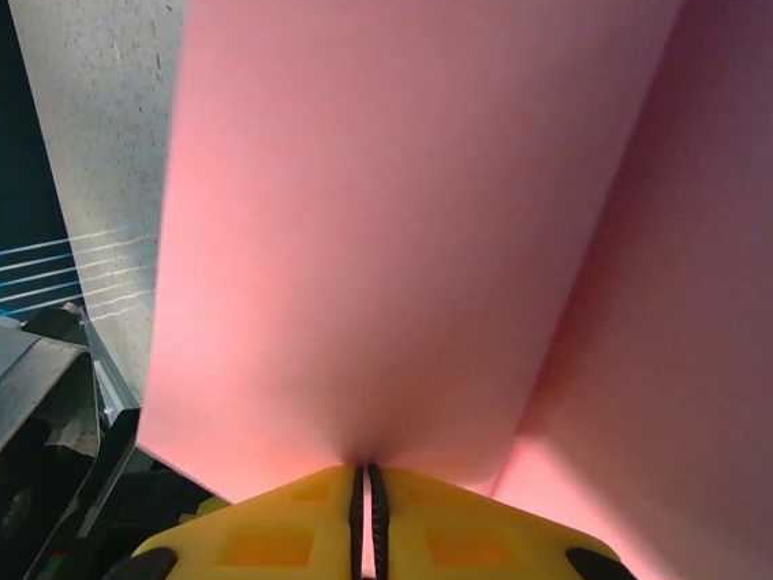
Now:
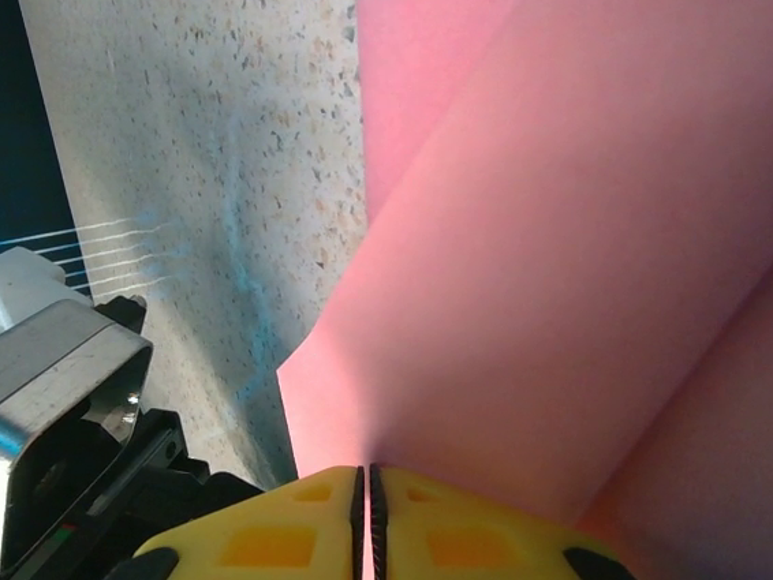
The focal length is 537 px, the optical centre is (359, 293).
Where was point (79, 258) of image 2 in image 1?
[70, 269]
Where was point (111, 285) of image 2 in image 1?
[108, 290]
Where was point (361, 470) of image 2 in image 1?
on the gripper
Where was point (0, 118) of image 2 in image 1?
out of view
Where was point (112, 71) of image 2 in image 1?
[118, 63]
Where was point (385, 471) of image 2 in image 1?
on the gripper
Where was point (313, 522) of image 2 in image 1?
on the gripper
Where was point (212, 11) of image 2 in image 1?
out of view
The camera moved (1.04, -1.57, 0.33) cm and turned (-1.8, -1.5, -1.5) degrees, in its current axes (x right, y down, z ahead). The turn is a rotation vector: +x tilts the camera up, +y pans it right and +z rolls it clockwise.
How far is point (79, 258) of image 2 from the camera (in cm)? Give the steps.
Match in image 1: (70, 269)
Lens distortion: small
Corrected for the turn = (70, 269) rotated by (1.8, 1.5, 1.5) degrees = (88, 245)
Shift in y = 245 - 258 = -13 px
Pixels from centre = 245 - 293 = -48 px
Depth = (focal length * move down - pixels from centre * move ahead) / shift = (537 * (-1.57) - (-48) * 0.33) / (-13) = (-843.09 - (-15.84)) / (-13) = -827.25 / (-13) = 63.6 cm
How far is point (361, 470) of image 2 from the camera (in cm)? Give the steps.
Match in image 1: it moves with the camera, so can't triangulate
Depth by eye ~ 8.9 cm
